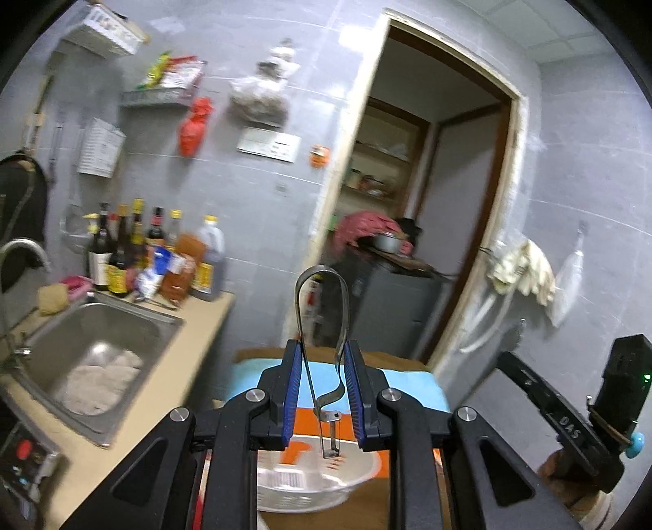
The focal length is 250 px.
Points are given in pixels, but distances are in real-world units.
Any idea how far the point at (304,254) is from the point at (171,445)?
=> 778 millimeters
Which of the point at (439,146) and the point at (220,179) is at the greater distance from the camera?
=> the point at (439,146)
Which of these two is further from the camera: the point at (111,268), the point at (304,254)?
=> the point at (304,254)
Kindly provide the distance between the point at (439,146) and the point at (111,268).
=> 2214 millimeters
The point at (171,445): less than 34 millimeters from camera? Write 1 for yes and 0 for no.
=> 0
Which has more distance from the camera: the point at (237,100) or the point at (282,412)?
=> the point at (237,100)
